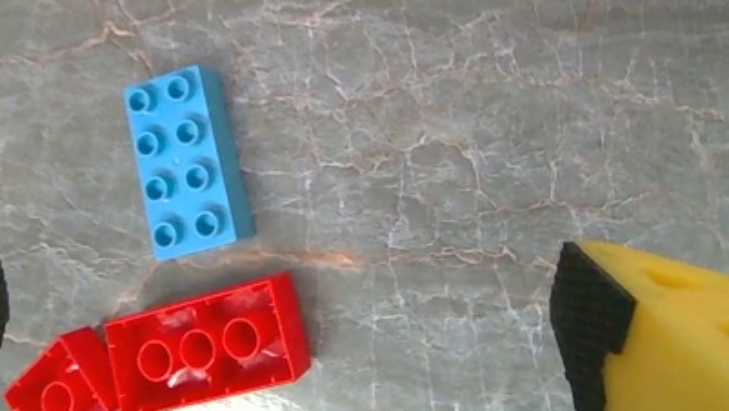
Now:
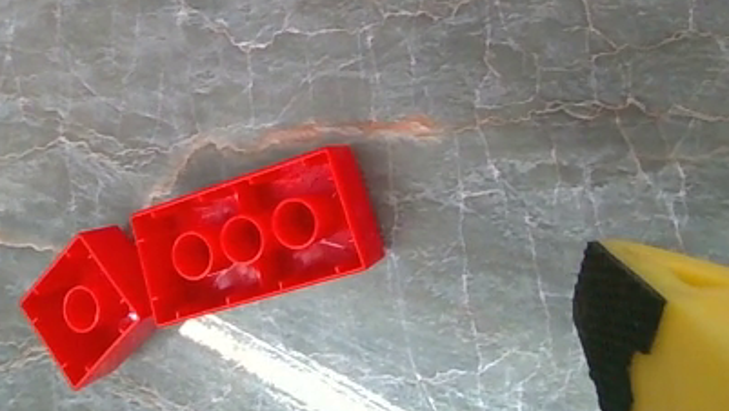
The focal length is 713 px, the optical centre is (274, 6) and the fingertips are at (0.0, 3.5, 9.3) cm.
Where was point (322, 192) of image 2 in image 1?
[264, 310]
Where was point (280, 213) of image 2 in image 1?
[229, 330]
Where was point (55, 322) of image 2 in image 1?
out of view
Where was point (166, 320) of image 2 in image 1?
out of view
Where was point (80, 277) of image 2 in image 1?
[58, 373]
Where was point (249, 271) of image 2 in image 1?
[202, 376]
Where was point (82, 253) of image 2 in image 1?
[61, 353]
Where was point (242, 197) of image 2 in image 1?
[199, 313]
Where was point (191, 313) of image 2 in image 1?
[152, 410]
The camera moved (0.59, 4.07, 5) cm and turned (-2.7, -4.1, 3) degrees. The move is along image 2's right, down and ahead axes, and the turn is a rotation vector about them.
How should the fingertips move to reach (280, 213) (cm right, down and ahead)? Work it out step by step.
In image 1: (229, 330)
Lens distortion: small
Without the rotation = (229, 330) rotated by (2.7, 4.1, -3) degrees = (296, 290)
Parallax in y = 290 - 213 = 77 px
Pixels from centre = 290 - 6 = 284 px
Depth = (focal length * move down - pixels from centre * move ahead) / parallax = (713 * 4.07 - 284 * 5) / 77 = (2901.91 - 1420) / 77 = 1481.91 / 77 = 19.2 cm
Right of the camera = (x - centre x) * depth / focal length = (280 - 274) * 19.2 / 713 = 0.2 cm
Down from the camera = (y - centre y) * depth / focal length = (213 - 6) * 19.2 / 713 = 5.6 cm
From the fingertips = (right, down, depth) - fingertips = (0.2, 5.6, 19.2) - (0.0, 3.5, 9.3) = (0.2, 2.1, 9.9) cm
Between the fingers? no
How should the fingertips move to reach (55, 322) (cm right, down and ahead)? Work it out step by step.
In image 1: out of view, so can't triangulate
Depth ~ 20.9 cm
Right of the camera = (x - centre x) * depth / focal length = (55 - 274) * 20.9 / 713 = -6.4 cm
Down from the camera = (y - centre y) * depth / focal length = (322 - 6) * 20.9 / 713 = 9.3 cm
From the fingertips = (right, down, depth) - fingertips = (-6.4, 9.3, 20.9) - (0.0, 3.5, 9.3) = (-6.4, 5.8, 11.6) cm
Between the fingers? no
